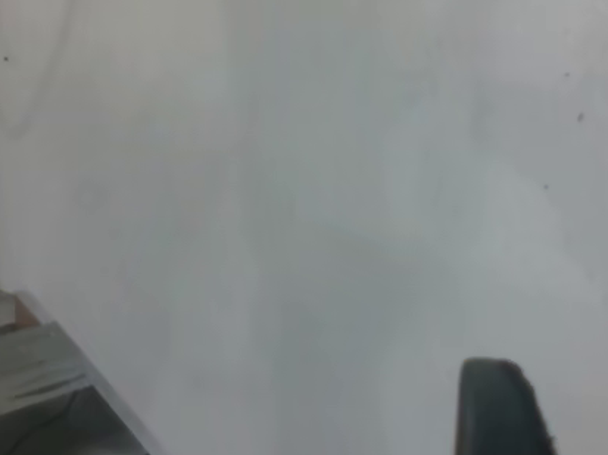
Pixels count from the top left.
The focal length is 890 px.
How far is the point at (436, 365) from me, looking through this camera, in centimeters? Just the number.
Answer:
26.0
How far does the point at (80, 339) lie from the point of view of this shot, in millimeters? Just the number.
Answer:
474
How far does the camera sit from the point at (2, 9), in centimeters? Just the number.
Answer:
47.4
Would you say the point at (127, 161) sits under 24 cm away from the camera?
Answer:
no
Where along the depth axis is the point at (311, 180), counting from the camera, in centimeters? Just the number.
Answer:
29.0
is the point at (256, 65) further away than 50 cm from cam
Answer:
no
